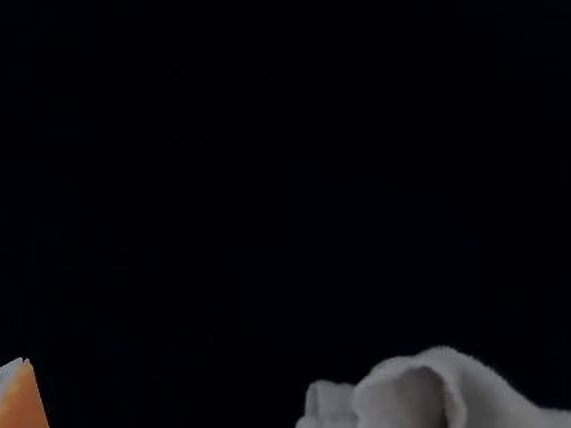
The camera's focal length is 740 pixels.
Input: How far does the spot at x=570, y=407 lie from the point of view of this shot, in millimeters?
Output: 416 mm
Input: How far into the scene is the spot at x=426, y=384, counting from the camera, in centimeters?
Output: 34.0 cm
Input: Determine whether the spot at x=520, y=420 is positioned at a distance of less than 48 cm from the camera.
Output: Yep
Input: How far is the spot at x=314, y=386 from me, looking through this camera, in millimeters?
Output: 368 mm
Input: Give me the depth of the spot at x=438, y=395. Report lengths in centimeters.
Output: 34.2 cm
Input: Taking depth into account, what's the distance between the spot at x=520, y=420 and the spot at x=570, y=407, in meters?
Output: 0.082 m
